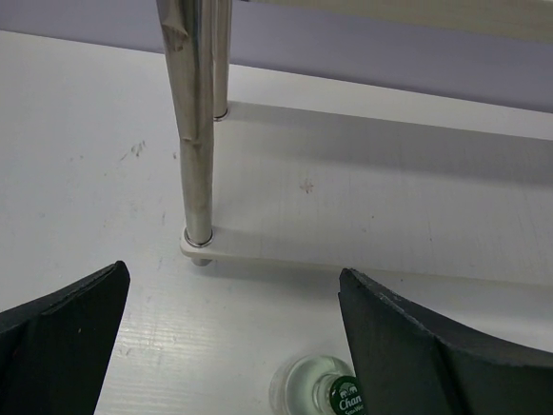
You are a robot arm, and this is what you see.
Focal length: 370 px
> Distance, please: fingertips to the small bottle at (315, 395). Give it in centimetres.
15.7 cm
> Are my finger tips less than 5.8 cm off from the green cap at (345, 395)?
no
